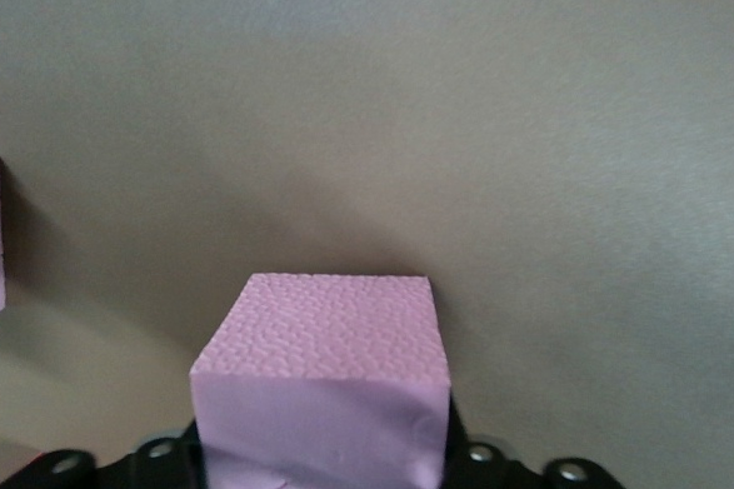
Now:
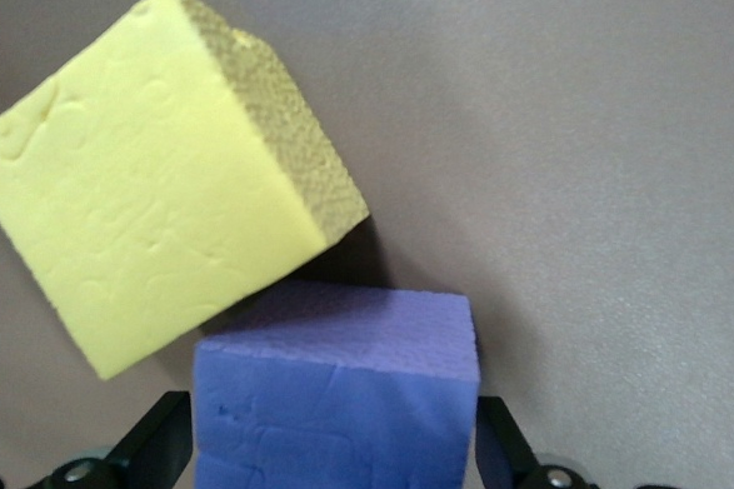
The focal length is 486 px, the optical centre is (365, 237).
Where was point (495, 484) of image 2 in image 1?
on the gripper
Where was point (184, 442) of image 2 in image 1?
on the gripper
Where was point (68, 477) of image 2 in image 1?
on the gripper
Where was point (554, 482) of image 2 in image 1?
on the gripper
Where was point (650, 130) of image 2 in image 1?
out of view
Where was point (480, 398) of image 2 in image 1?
on the gripper
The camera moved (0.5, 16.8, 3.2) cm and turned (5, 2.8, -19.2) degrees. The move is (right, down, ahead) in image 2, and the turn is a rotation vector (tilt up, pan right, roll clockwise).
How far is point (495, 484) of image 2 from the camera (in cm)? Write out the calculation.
Match in image 1: it moves with the camera, so can't triangulate
Depth ≈ 12.6 cm
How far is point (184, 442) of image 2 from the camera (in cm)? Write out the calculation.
Match in image 1: it moves with the camera, so can't triangulate
Depth ≈ 14.5 cm
